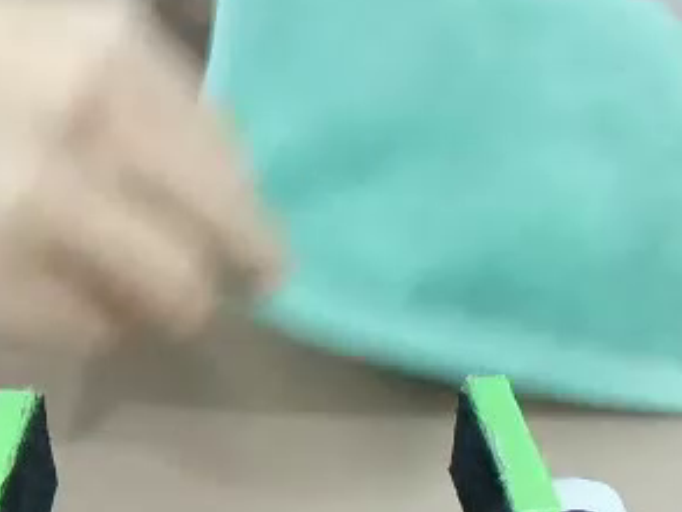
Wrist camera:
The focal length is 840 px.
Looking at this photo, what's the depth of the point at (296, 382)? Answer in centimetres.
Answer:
35.6
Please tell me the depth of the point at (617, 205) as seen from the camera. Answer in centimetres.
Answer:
42.4
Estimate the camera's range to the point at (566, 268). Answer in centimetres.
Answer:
39.8
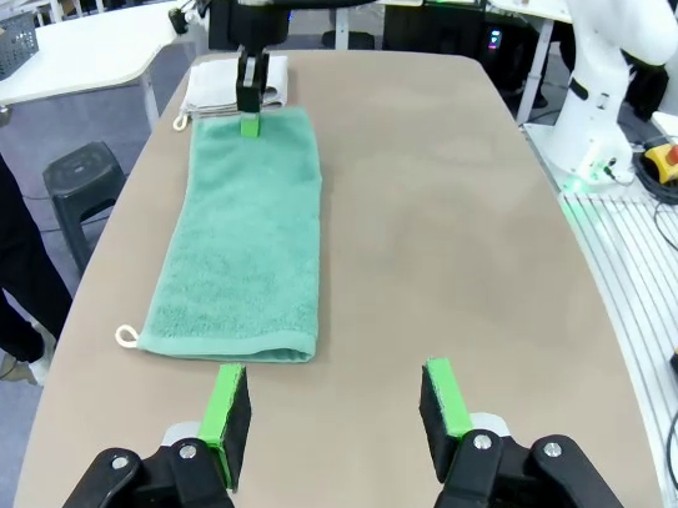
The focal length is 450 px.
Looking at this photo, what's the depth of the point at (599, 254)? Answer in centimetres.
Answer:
70.3
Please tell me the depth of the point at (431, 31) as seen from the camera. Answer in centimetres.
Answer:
177.4
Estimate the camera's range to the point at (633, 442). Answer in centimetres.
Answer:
34.4
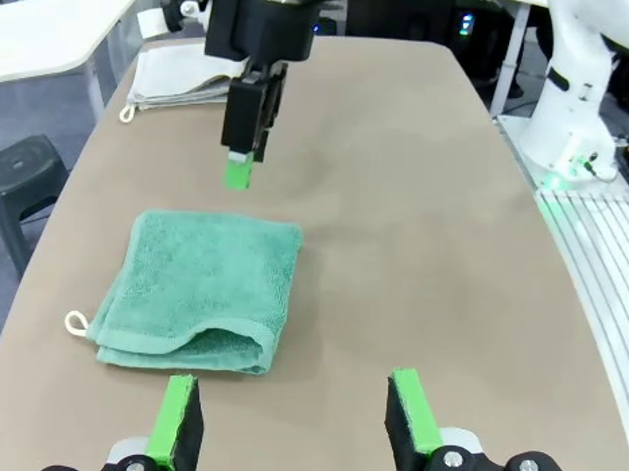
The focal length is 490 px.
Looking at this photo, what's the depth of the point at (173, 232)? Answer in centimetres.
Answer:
49.5
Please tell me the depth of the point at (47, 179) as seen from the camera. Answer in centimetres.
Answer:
134.7
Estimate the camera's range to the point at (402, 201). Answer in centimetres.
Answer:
56.7
